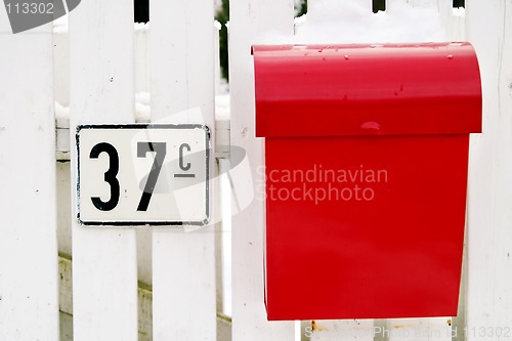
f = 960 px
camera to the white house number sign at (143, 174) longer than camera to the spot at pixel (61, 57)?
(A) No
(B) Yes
A
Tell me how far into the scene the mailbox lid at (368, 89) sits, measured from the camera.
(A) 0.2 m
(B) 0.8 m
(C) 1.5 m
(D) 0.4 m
C
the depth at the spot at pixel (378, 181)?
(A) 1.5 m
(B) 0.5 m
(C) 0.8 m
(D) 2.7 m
A
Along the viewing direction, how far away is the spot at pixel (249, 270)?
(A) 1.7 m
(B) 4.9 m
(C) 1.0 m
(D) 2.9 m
A
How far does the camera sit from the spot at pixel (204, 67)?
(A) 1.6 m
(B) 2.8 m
A
